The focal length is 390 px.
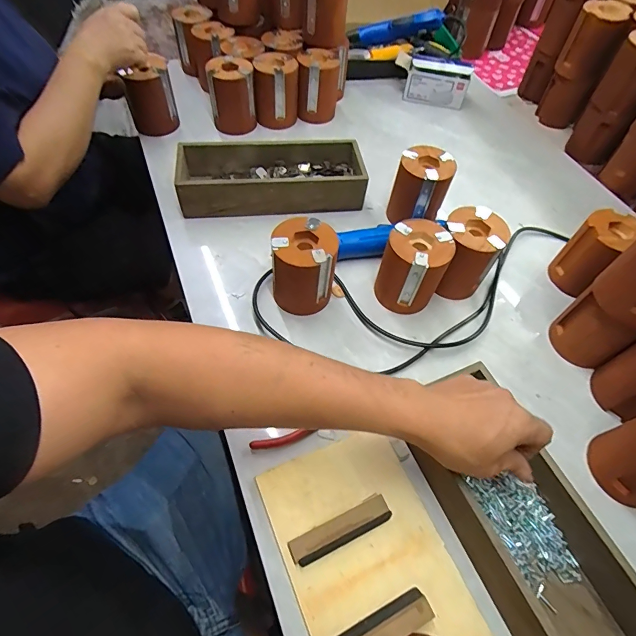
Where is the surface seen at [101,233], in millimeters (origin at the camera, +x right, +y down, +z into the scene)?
(-427, -166, 777)

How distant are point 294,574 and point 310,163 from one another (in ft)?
1.858

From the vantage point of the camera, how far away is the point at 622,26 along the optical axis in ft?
2.160

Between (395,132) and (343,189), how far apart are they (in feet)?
0.825

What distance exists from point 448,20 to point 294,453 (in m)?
1.038

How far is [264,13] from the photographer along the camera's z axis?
2.429 ft

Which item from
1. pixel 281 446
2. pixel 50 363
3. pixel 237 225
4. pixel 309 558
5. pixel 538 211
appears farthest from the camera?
pixel 538 211

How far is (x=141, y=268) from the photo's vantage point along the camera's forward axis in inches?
32.78

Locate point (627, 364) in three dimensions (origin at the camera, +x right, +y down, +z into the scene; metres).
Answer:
(0.344, 0.052, 0.437)

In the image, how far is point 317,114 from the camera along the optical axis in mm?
741

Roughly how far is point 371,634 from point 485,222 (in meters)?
0.453

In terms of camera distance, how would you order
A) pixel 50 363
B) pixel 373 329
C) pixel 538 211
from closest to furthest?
pixel 50 363 < pixel 373 329 < pixel 538 211

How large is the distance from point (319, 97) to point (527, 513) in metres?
0.708

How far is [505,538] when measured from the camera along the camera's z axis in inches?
14.86

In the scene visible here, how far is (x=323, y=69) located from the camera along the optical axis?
678mm

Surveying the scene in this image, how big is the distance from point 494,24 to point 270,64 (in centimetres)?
58.5

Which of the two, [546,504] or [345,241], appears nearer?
[546,504]

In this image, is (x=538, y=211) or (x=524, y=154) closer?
(x=538, y=211)

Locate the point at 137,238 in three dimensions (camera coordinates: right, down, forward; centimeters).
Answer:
(-37.0, -16.3, 80.6)

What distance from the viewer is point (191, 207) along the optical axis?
0.573 metres

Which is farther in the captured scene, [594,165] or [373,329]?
[594,165]

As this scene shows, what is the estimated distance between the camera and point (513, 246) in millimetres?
605

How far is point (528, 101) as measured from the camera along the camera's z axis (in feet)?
2.843
